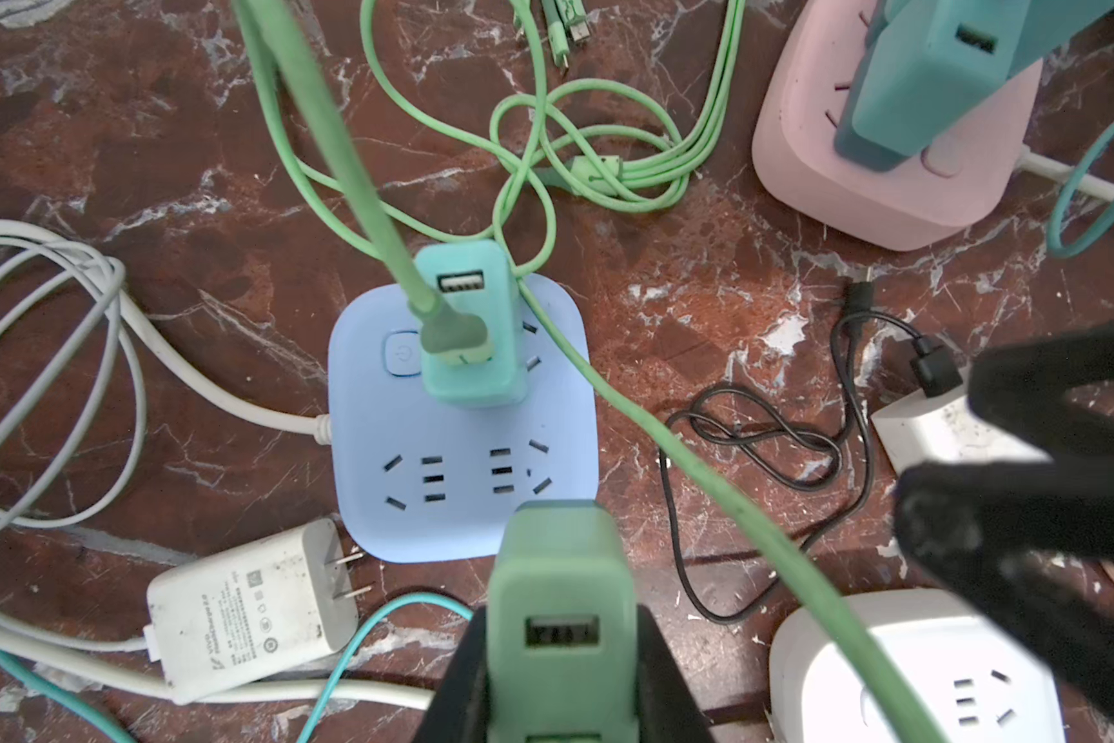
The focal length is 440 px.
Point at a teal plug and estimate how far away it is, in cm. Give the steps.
Position in the image: (560, 614)
Endpoints: (486, 638), (637, 636)
Size in the image = sqrt((637 - 486)^2 + (638 - 636)^2) = 151 px
True size ≈ 2.6 cm
Distance from the camera = focal length * true size / size in the image = 440 * 2.6 / 151 = 7.6 cm
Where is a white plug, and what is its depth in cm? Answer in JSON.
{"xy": [251, 611], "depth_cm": 16.0}
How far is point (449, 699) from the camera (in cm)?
6.8
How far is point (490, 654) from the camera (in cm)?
7.6
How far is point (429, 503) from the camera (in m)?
0.160
